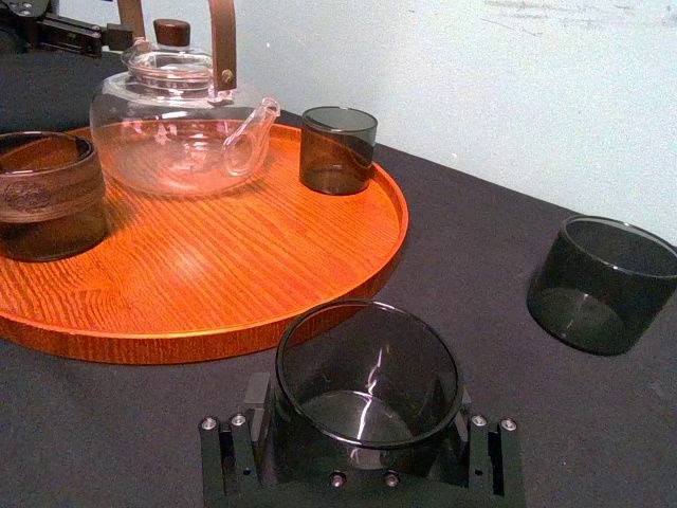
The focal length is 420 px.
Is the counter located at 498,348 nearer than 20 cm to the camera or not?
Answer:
no
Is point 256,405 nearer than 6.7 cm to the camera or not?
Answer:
no
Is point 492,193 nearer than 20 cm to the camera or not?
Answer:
no
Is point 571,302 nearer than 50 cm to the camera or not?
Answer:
yes
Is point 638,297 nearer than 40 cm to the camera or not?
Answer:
yes
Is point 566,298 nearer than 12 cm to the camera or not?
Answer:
no
